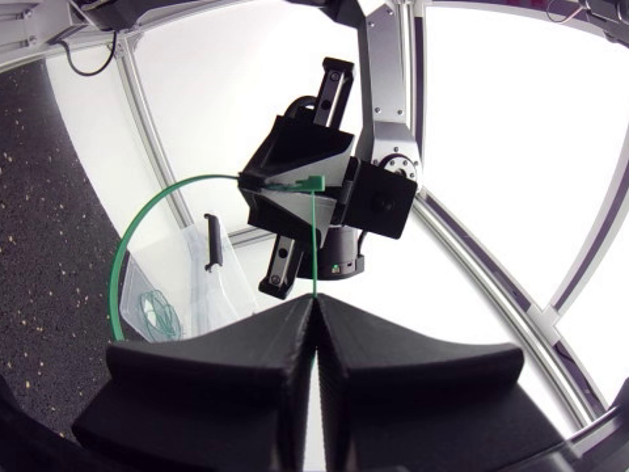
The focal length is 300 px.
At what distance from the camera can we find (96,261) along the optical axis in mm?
338

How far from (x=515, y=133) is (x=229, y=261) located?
67.7 cm

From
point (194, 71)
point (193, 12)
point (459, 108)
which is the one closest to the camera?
point (193, 12)

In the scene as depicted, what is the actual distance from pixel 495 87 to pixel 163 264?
78.7 centimetres

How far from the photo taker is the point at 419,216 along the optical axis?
965 millimetres

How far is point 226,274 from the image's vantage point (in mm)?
576

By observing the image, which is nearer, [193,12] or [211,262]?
[211,262]

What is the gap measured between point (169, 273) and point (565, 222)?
76.3cm

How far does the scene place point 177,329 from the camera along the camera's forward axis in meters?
0.53

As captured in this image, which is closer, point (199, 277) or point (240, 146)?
point (199, 277)

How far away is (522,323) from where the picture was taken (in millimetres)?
575

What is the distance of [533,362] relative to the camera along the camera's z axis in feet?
1.73

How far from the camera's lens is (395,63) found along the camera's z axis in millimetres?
269

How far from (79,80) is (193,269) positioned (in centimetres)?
39.3

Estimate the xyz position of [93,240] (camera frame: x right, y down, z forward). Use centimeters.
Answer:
(-31.6, 1.1, 34.2)

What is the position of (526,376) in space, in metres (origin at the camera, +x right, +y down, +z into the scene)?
(0.490, 0.337, 0.508)

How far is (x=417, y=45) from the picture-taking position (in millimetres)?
707

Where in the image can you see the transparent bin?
[193,281]
